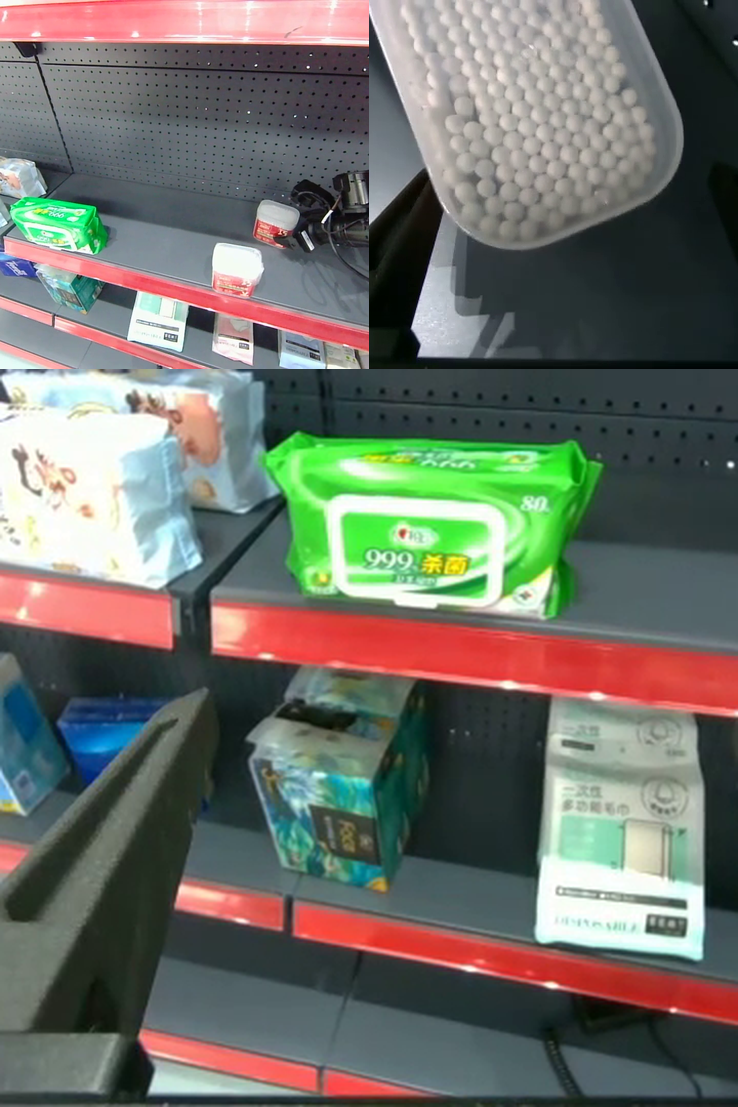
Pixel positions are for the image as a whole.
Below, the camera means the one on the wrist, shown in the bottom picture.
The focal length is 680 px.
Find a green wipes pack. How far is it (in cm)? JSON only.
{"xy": [431, 544], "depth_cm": 42.6}
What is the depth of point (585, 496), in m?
0.421
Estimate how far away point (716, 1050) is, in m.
0.952
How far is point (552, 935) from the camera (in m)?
0.681
